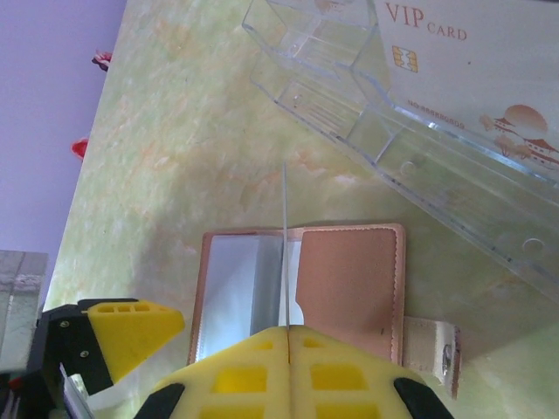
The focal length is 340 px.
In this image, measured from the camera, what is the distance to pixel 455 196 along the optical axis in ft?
0.49

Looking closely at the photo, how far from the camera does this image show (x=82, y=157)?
2.089 ft

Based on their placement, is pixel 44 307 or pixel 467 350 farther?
pixel 44 307

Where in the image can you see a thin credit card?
(286,244)

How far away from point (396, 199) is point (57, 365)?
215mm

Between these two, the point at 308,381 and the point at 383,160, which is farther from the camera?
the point at 383,160

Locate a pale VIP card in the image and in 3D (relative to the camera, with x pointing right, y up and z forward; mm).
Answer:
(472, 70), at (58, 42, 102)

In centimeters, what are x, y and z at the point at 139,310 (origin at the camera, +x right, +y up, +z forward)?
(-10.2, -7.2, 24.3)

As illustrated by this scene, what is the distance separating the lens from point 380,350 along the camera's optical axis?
0.510 ft

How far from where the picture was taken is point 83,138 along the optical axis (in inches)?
25.01

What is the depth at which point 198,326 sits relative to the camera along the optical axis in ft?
0.82

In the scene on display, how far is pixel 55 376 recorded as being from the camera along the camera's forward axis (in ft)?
0.61

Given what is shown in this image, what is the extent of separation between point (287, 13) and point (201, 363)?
0.872ft

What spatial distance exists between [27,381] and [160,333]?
0.09 metres

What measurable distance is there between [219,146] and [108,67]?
430mm

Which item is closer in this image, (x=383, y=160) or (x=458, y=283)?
(x=458, y=283)

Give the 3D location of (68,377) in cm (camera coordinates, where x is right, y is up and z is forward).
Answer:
(-14.2, -11.2, 22.4)

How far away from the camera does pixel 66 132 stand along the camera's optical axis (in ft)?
2.02

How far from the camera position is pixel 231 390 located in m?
0.07
